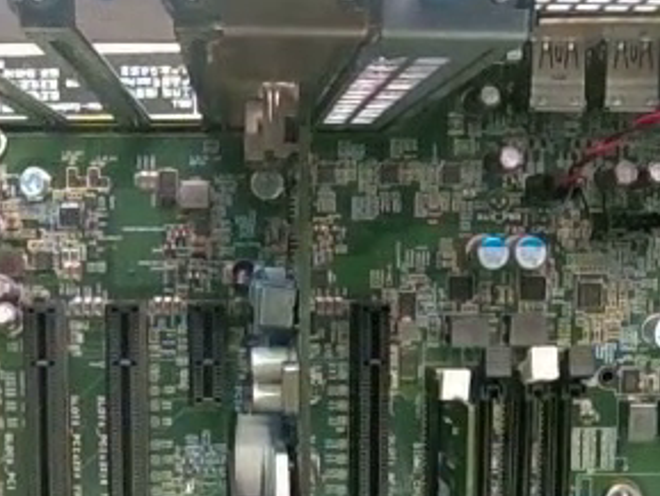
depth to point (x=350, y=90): 17 cm
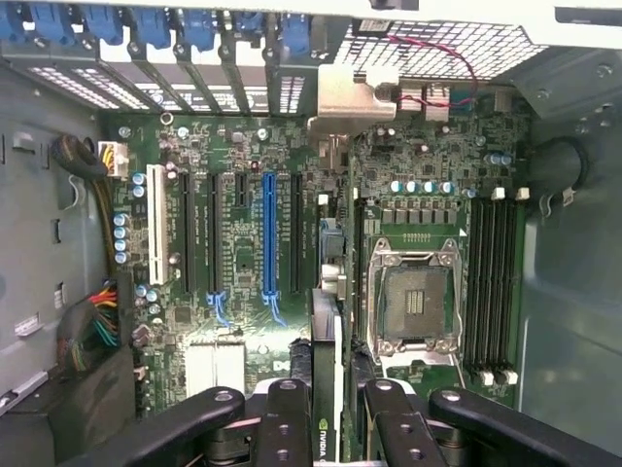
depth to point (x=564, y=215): 27 cm
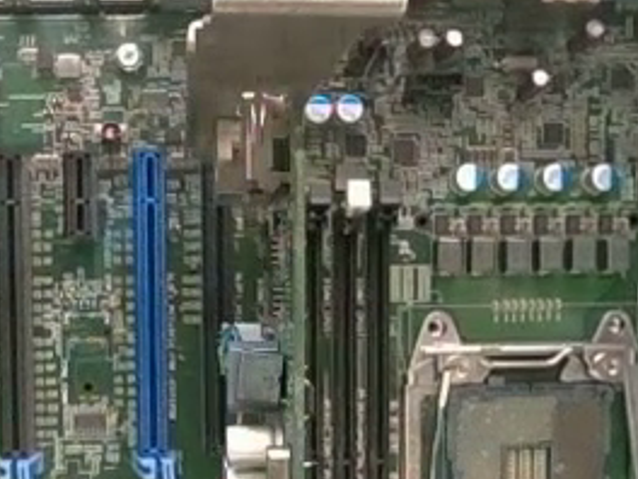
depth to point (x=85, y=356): 28 cm
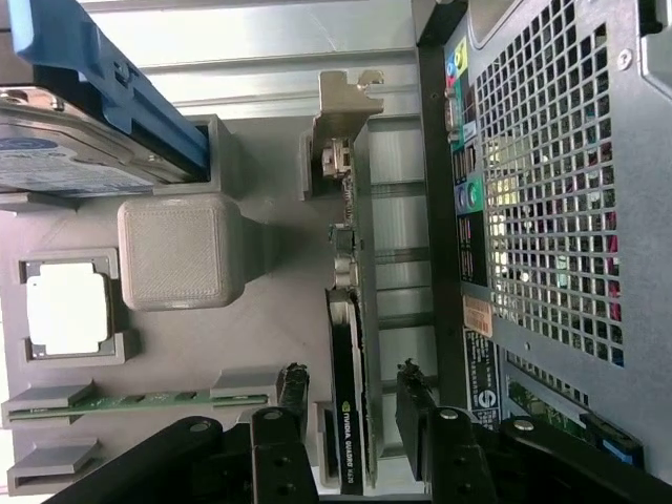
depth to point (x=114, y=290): 23 cm
